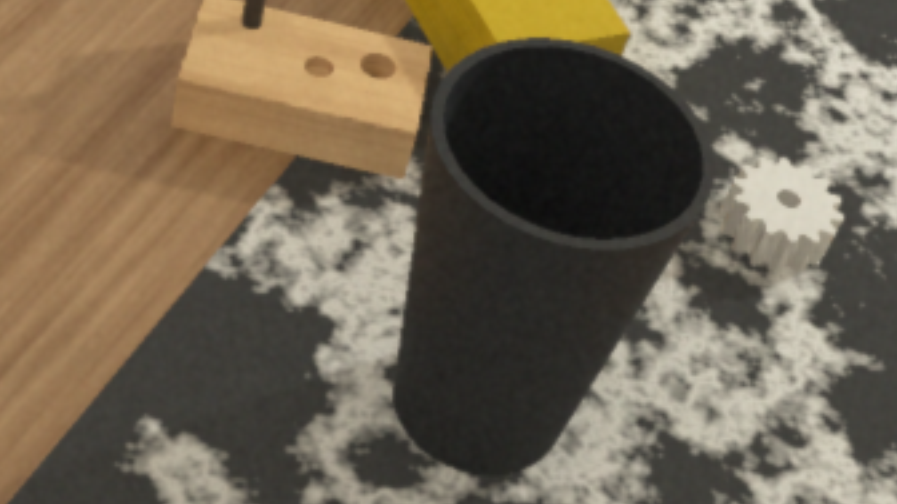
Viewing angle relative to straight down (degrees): 43
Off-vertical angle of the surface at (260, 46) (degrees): 90
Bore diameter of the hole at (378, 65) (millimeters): 12
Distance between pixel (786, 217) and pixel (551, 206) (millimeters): 109
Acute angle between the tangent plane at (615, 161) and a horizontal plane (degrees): 84
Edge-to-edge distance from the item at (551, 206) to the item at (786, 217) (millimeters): 84
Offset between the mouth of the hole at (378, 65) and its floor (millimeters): 9
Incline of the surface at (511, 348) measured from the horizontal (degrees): 84
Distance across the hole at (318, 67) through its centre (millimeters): 9
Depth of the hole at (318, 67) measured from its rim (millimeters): 4
